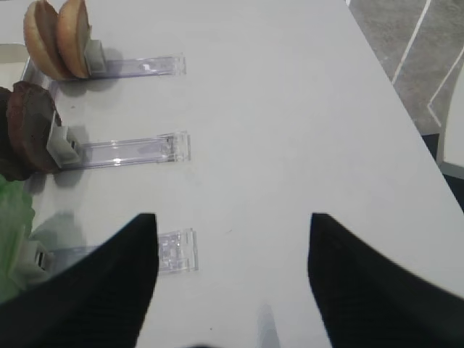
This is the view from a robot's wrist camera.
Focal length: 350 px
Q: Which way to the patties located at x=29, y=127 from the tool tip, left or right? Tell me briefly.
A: Easy: left.
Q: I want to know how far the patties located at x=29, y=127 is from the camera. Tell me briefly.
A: It's about 28.4cm away.
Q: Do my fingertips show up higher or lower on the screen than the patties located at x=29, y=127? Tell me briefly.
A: In the photo, the fingertips appear lower than the patties located at x=29, y=127.
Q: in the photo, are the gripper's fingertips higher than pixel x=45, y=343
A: Yes.
